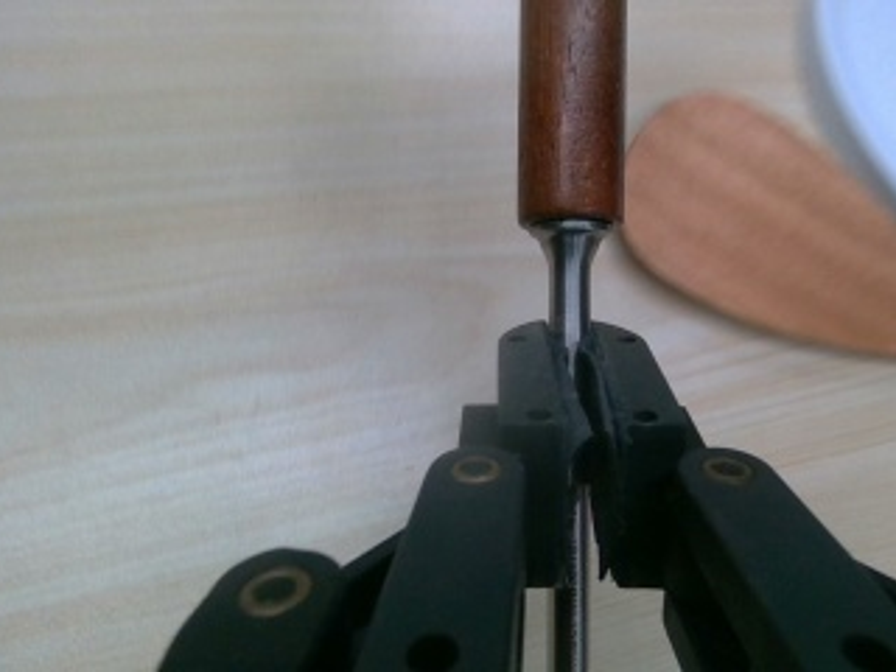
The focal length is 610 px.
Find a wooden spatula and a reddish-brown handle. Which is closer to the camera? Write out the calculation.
Wooden spatula: pixel (760, 228), depth ≈ 18.4 cm
Reddish-brown handle: pixel (572, 29), depth ≈ 9.6 cm
Depths: 9.6 < 18.4
Closer: reddish-brown handle
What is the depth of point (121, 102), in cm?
17.1
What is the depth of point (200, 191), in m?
0.17
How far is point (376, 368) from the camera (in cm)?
15.7
